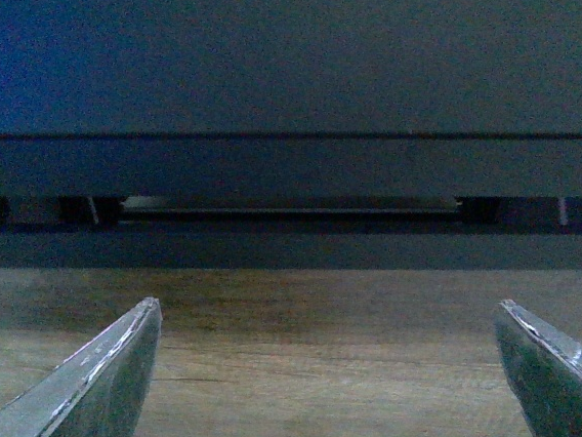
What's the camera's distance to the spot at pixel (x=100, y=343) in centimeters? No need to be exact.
8 centimeters.
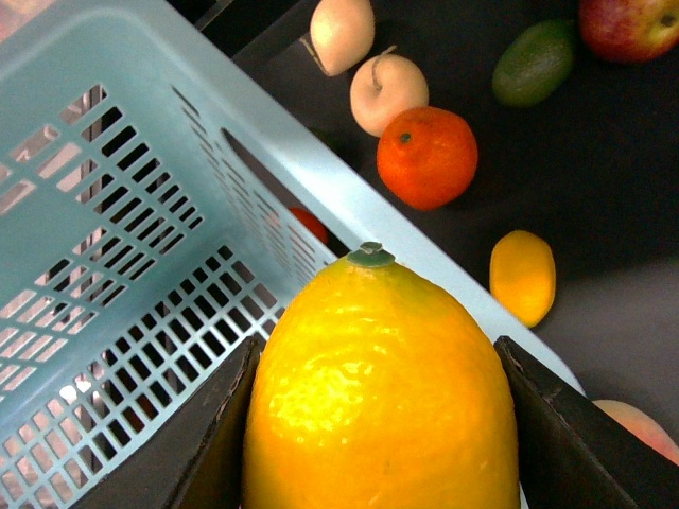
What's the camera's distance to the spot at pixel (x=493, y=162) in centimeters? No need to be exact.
41 centimeters.
